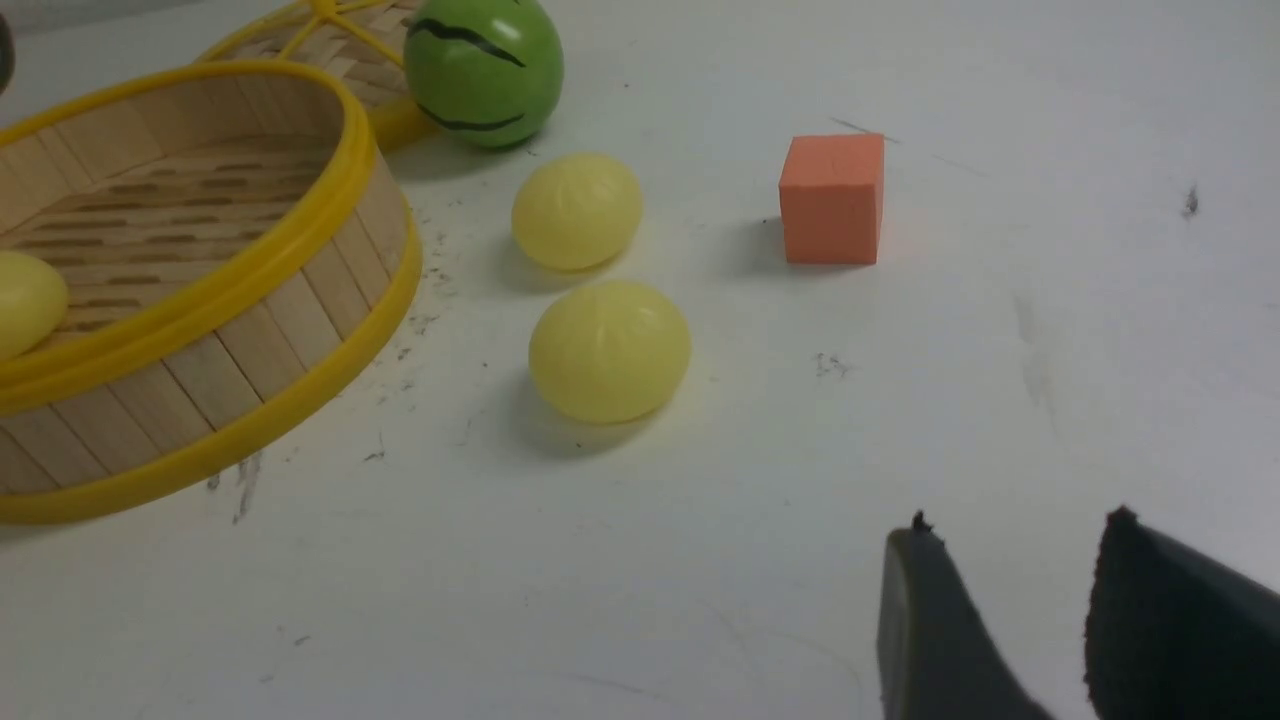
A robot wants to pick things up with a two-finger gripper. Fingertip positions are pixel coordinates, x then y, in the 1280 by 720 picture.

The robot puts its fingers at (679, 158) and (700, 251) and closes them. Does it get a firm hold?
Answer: No

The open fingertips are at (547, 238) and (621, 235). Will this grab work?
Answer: No

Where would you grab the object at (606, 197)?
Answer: [[492, 244], [680, 228]]

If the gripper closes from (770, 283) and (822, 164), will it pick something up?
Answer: Yes

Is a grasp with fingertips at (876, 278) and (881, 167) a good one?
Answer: Yes

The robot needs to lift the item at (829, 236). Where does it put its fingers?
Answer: [[764, 219], [916, 222]]

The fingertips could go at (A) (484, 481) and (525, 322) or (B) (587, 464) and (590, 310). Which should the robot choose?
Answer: B

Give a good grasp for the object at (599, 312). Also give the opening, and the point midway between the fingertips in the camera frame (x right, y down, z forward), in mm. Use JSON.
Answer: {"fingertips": [[517, 343], [729, 407]], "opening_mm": 88, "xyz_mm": [-15, -1, 309]}

